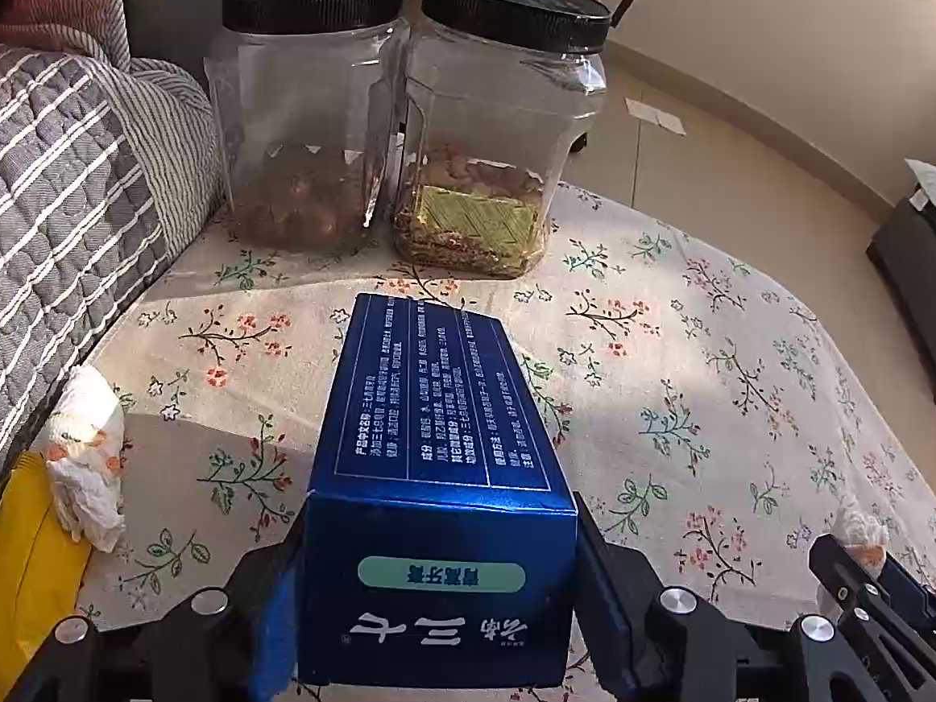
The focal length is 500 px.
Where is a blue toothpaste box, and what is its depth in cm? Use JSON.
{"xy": [438, 557], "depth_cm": 9.1}
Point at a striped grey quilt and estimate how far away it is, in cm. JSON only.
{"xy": [53, 179], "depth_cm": 15.7}
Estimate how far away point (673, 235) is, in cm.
34.1
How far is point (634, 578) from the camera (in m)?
0.083
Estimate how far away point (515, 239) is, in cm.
27.3
